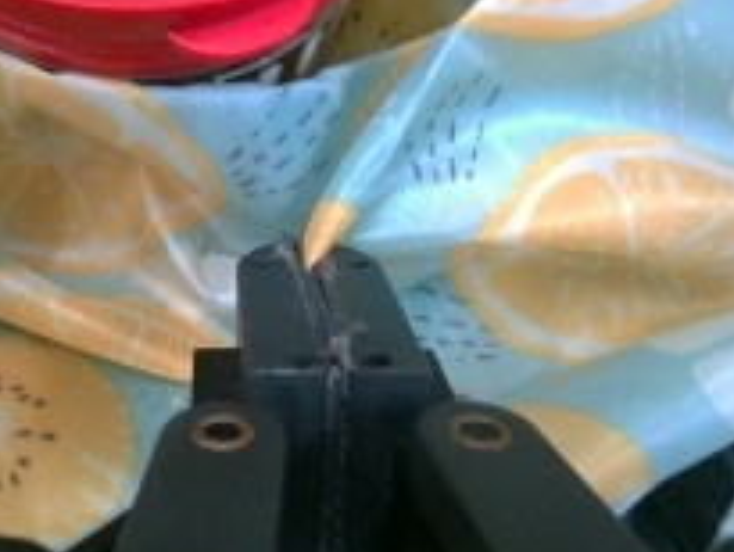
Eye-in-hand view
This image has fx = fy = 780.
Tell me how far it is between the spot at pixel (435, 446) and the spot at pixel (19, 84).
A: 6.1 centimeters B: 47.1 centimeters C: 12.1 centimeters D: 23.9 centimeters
A
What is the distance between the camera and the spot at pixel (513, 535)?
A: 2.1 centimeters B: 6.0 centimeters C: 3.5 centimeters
B
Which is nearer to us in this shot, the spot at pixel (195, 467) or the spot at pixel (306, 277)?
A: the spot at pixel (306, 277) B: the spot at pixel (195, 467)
B
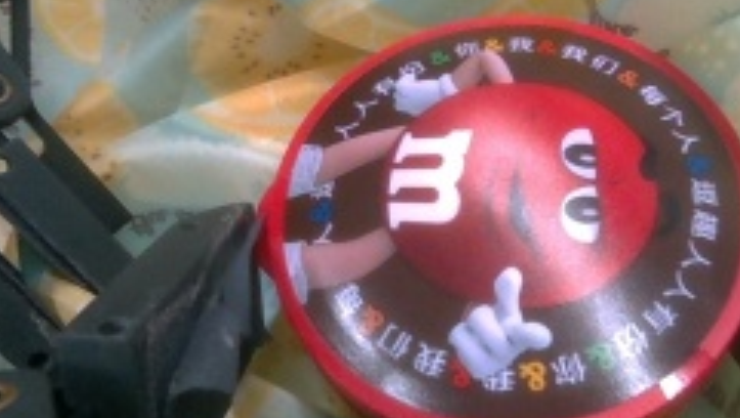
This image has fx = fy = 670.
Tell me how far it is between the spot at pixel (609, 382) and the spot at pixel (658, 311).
1.0 centimeters.
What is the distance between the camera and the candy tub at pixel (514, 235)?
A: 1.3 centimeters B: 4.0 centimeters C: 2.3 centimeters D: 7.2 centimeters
D
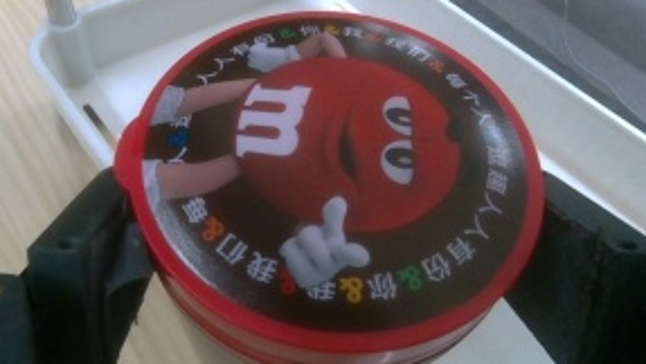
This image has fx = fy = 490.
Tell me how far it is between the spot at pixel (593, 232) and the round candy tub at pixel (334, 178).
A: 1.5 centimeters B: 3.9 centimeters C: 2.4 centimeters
B
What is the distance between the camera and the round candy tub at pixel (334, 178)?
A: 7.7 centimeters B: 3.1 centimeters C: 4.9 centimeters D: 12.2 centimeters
A
